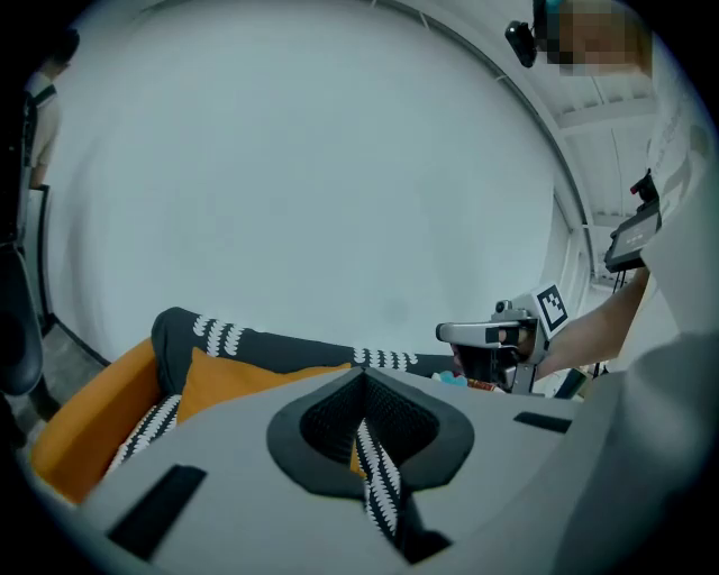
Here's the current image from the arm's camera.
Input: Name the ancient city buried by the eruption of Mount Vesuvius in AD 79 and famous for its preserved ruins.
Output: Pompeii
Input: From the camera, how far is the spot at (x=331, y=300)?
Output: 61.4 centimetres.
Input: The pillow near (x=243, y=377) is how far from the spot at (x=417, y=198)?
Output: 87.4 centimetres.
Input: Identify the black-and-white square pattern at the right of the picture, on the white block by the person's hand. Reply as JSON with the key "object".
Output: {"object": "fiducial marker"}
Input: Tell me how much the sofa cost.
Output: Can't tell from the photo.
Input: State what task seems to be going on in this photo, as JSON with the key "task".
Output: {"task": "using hand-held grippers to handle items on or around a sofa"}
